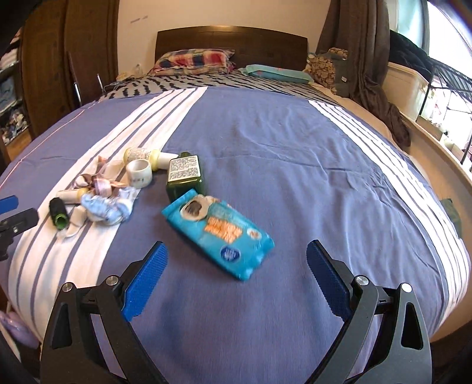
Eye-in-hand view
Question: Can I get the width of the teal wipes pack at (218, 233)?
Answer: ~4.3cm

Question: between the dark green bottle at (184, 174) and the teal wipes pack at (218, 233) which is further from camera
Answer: The dark green bottle

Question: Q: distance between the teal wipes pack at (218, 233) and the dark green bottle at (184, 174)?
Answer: ~8.4cm

